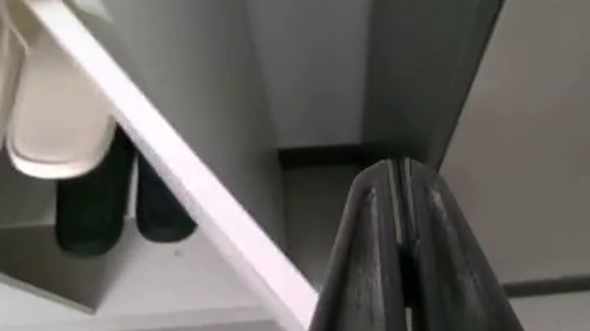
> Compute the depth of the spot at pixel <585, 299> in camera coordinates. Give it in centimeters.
97.1 cm.
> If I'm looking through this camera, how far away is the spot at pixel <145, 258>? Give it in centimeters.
90.9 cm.
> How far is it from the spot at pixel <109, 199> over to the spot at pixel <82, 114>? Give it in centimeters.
24.4 cm.
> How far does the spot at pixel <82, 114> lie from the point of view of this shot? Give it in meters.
0.471 m.
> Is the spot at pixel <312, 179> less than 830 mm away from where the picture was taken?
No.
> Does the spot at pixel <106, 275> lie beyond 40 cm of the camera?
Yes.
